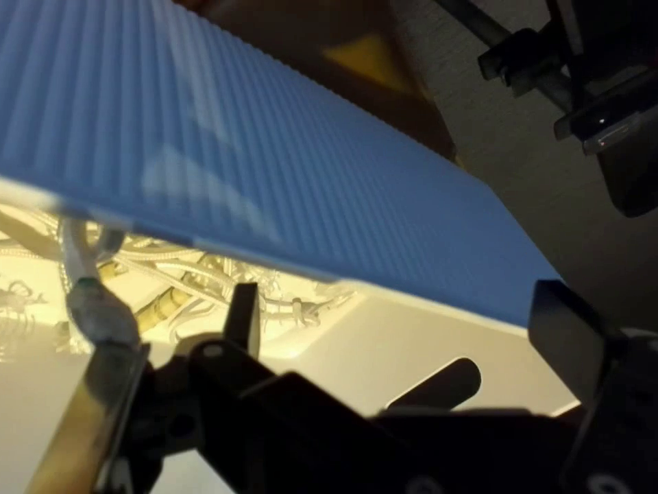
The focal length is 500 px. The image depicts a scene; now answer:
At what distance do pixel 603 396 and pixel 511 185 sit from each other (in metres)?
1.525

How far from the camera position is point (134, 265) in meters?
0.332

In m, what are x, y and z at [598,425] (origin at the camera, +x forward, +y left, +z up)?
(0.085, -0.044, -0.029)

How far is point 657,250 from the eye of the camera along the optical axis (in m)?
1.982

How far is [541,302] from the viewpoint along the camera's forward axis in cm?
15.8

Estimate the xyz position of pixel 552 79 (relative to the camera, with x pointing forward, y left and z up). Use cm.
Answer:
(36.1, -15.7, 11.8)

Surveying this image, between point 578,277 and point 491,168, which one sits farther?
point 578,277

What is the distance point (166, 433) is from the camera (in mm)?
112

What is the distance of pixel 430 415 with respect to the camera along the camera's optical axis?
0.324 feet

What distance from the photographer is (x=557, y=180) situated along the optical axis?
5.130ft

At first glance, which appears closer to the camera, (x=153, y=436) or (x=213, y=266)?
(x=153, y=436)

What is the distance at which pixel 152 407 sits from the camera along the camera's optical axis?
0.107 meters

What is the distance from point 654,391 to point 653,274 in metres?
2.358

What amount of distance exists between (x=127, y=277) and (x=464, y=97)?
42.87 inches

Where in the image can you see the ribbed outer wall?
(280, 151)

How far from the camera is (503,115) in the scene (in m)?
1.326

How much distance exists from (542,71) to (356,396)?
28.7cm
